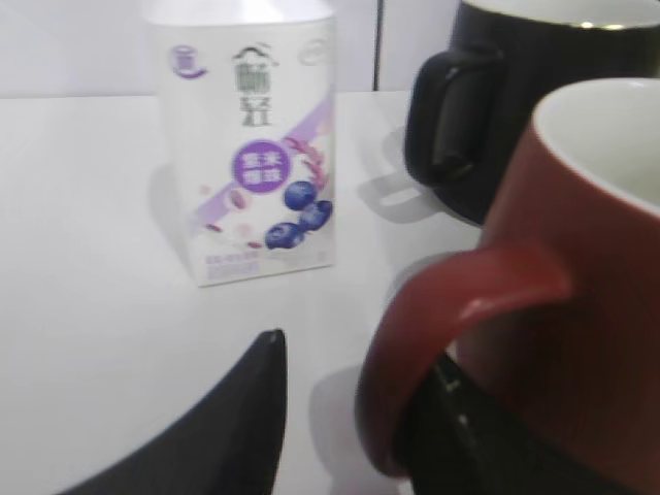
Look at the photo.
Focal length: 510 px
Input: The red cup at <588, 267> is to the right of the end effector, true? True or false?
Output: true
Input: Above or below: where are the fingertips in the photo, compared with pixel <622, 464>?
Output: above
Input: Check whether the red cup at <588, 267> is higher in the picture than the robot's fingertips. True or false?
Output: true
